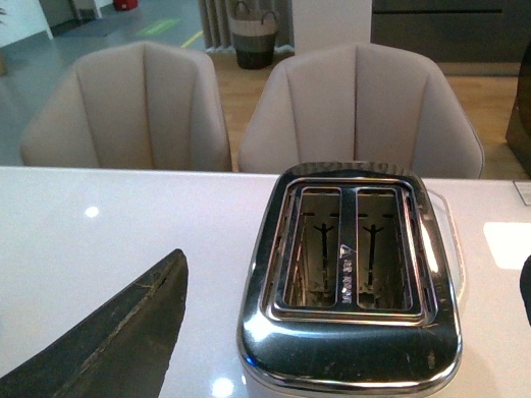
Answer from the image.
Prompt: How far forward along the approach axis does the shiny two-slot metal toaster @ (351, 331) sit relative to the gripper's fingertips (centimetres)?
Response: 10.1 centimeters

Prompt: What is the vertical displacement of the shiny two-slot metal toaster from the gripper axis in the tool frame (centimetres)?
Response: 14.9 centimeters down

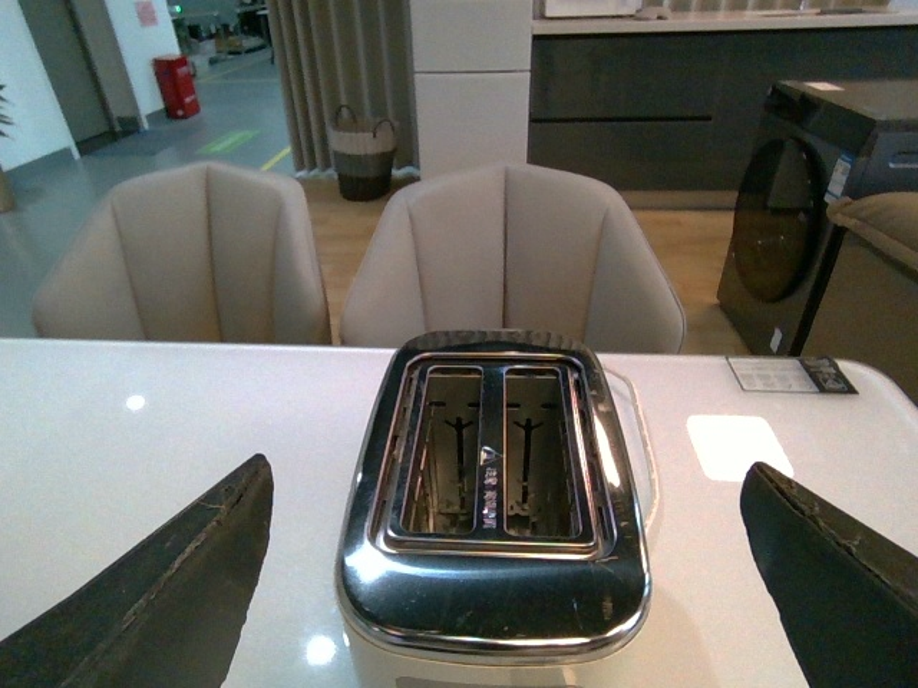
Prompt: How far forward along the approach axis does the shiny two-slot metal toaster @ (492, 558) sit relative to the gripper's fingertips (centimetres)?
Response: 10.7 centimeters

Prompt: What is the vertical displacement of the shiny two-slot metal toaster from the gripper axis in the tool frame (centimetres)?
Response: 14.9 centimeters down

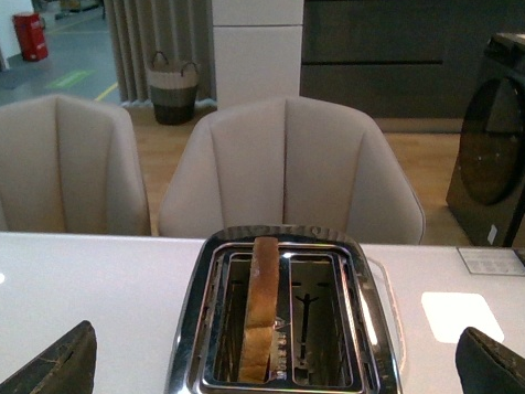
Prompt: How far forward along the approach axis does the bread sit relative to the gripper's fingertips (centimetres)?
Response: 14.9 centimeters

